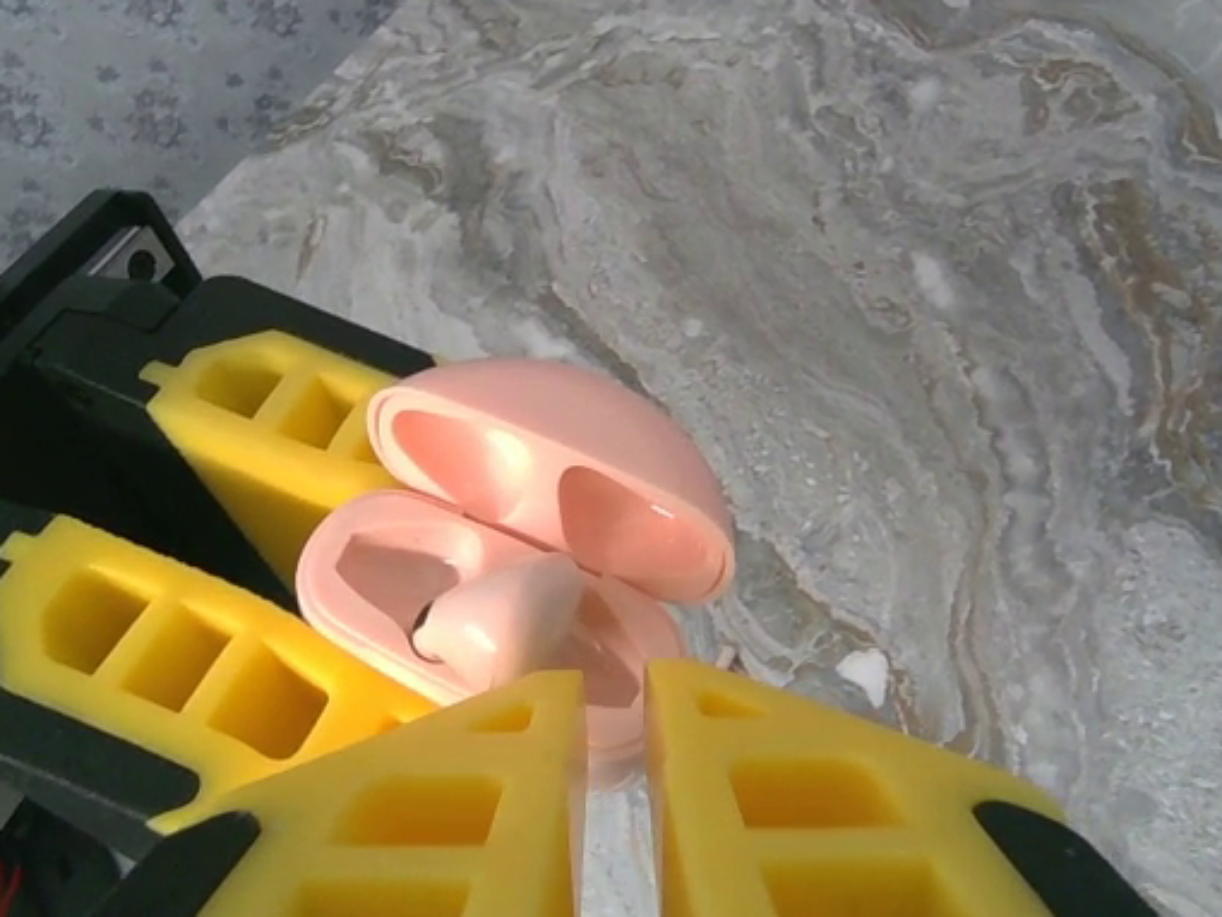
Hey, the place where the lid at (548, 452) is: how would the earbud at (495, 627) have to move to get there, in the camera's left/right, up/down and forward/back? Answer: 0.6 centimetres right / 1.9 centimetres up / 0.3 centimetres forward
Is the lid at (548, 452) wider than what fits between fingers that open to 1 centimetre? Answer: Yes
